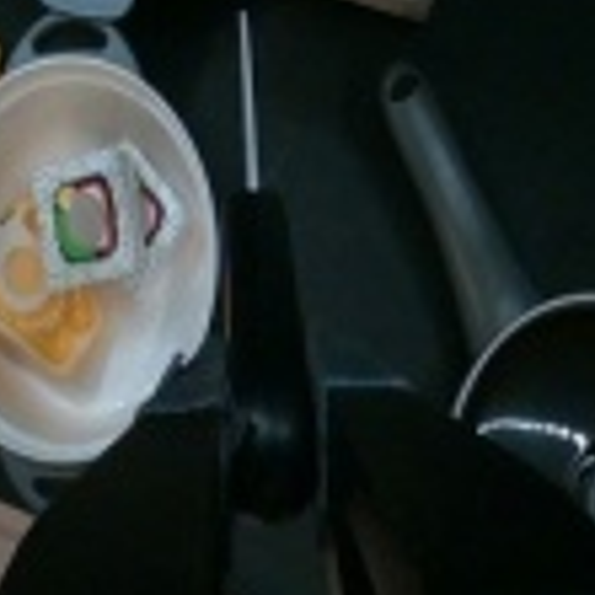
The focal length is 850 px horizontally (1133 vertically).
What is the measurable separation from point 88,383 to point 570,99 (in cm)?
20.8

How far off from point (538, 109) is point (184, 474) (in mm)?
281

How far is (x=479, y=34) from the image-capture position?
347mm

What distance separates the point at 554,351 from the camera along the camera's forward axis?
1.055 ft

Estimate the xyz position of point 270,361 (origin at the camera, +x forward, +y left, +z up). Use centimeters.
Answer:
(11.9, 0.4, -0.7)

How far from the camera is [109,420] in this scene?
1.003 ft

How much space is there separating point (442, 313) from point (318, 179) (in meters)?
0.06

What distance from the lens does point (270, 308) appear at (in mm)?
128

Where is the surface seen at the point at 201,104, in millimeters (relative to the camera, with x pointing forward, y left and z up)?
(335, 39, 58)

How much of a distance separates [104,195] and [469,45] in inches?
6.14

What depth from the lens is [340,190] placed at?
1.106ft

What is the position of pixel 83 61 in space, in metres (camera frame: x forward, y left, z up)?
(0.283, 0.074, 0.061)

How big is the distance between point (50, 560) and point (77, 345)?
23.1cm

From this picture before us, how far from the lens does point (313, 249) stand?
33.5 cm

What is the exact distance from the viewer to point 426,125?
1.040 feet

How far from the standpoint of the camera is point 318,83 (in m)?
0.34

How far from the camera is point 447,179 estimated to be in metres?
0.32

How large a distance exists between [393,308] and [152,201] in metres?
0.10
